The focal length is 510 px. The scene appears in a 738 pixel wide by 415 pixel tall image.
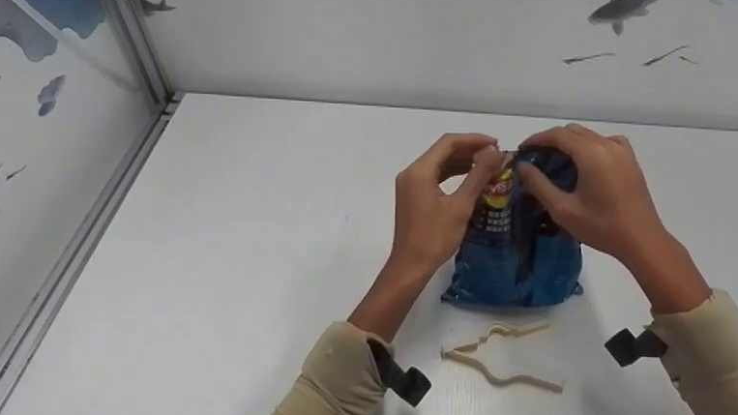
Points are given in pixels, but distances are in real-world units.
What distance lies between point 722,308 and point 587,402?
0.647ft

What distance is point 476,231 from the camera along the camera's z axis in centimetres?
52.8

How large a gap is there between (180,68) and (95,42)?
0.12 meters

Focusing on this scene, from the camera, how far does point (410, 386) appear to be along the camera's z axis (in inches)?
18.94

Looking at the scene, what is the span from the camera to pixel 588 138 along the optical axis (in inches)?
17.31

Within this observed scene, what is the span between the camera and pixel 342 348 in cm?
44.2

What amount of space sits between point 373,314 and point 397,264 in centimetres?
4.9

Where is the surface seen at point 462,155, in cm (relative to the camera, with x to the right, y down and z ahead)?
(9.4, -5.2, 50.3)

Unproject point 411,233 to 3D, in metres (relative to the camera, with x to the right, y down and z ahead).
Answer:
(0.039, 0.023, 0.468)

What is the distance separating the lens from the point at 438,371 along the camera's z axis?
21.85 inches

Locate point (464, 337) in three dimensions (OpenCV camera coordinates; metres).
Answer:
(0.107, 0.144, 0.570)

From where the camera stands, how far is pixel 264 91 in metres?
0.85

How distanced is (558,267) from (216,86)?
60.8 centimetres

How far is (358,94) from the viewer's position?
2.708 feet

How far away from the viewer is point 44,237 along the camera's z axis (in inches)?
28.68

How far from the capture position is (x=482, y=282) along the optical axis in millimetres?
565

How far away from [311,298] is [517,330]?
9.72 inches

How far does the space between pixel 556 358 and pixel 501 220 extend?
175 mm
